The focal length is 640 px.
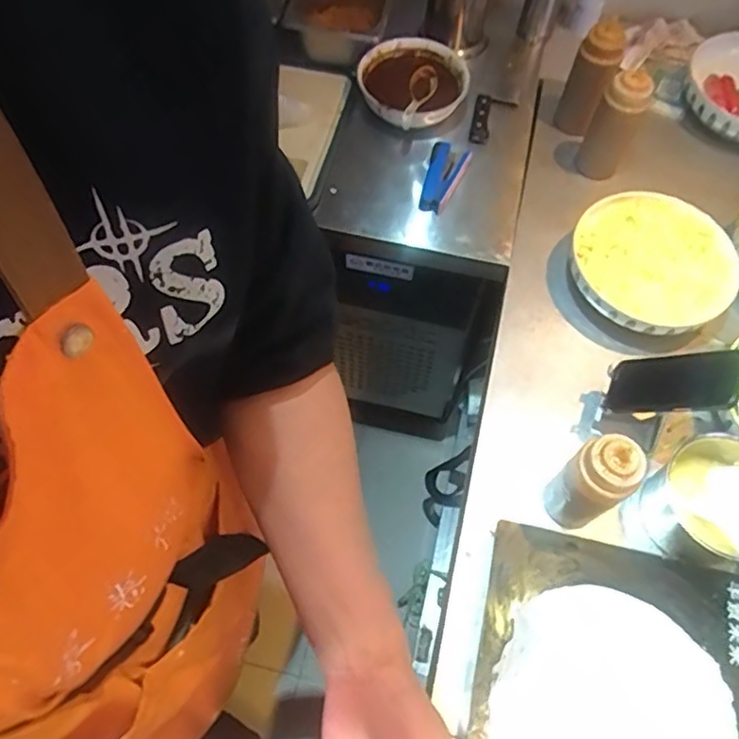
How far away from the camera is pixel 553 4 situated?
1.097m

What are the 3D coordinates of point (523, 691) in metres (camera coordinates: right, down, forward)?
(0.160, 0.333, 0.661)

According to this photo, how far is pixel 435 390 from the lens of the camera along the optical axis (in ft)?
4.527

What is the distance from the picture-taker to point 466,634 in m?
0.698

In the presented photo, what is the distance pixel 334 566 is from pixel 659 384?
1.525 feet

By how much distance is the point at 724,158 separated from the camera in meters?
1.053

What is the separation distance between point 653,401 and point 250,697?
1.033 meters

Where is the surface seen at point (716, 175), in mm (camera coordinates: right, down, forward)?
(570, -318, 1047)

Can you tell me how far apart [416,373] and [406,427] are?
1.004ft

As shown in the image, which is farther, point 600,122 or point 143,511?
point 600,122

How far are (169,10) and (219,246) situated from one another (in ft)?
0.310

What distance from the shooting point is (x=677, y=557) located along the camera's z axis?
2.388ft

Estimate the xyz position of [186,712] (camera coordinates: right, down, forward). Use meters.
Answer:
(-0.211, 0.395, 0.736)

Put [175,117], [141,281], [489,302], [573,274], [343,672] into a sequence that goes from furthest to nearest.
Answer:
[489,302] → [573,274] → [343,672] → [141,281] → [175,117]

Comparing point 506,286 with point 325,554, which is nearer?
point 325,554

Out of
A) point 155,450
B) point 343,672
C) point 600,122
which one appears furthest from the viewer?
point 600,122

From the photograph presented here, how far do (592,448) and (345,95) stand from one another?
70.7 cm

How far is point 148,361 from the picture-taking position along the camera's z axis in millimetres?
307

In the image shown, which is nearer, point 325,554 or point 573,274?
point 325,554

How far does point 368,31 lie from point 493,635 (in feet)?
2.955

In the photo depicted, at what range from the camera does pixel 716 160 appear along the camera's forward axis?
1046mm

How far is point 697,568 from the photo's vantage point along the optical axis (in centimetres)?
72.0

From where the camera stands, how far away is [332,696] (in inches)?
17.85
